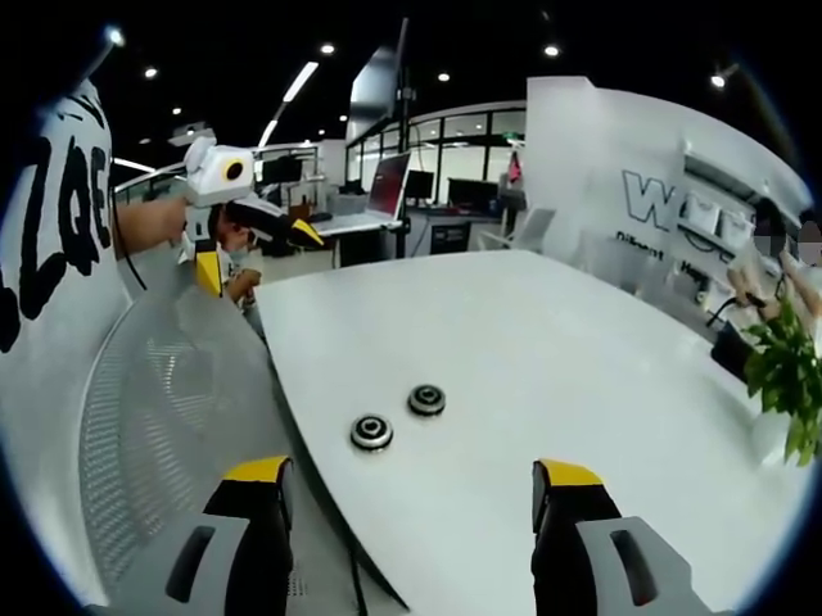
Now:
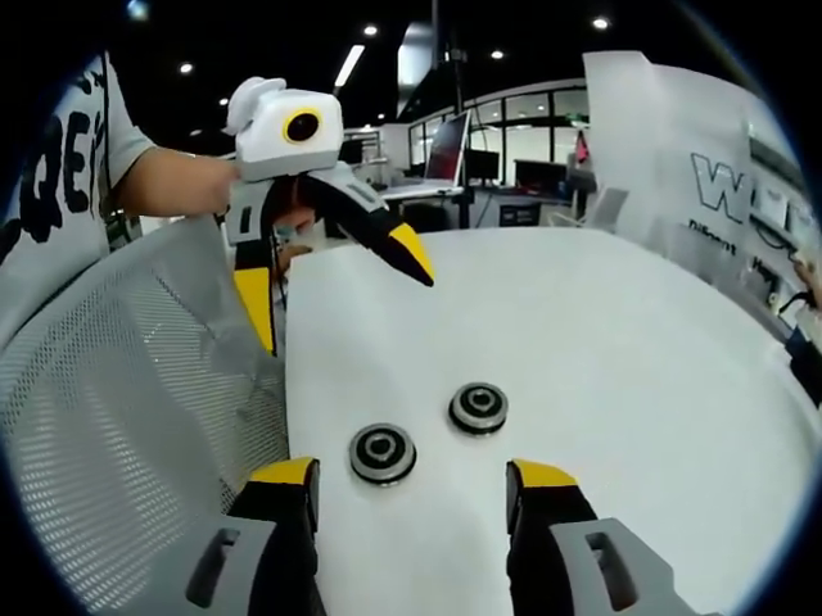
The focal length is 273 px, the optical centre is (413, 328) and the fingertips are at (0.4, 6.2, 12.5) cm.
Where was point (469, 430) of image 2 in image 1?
[422, 413]
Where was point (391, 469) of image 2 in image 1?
[379, 440]
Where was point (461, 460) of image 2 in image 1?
[421, 433]
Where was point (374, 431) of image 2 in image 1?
[365, 418]
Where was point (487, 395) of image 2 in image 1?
[431, 392]
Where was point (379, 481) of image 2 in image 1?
[371, 448]
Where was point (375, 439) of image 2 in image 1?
[367, 422]
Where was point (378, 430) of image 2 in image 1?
[367, 417]
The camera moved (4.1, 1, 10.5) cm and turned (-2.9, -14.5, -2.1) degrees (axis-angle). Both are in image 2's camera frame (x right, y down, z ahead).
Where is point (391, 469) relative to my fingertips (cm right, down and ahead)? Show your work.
Same point in image 1: (379, 440)
Lens distortion: small
Corrected for the turn = (379, 440) rotated by (2.9, 14.5, 2.1) degrees = (445, 424)
Shift in x = 445 − 391 = 54 px
Pixels from centre = 445 − 413 = 32 px
Depth = (focal length × move right − pixels from centre × move ahead) ÷ shift = (273 × 4.1 − 32 × 10.5) ÷ 54 = (1119.3 − 336) ÷ 54 = 783.3 ÷ 54 = 14.5 cm
Right of the camera ≈ -1.3 cm
Down from the camera ≈ 8.4 cm
From the fingertips = (right, down, depth) − fingertips = (-1.3, 8.4, 14.5) − (0.4, 6.2, 12.5) = (-1.7, 2.2, 2.0) cm
Would the fingertips close on that exact spot? no
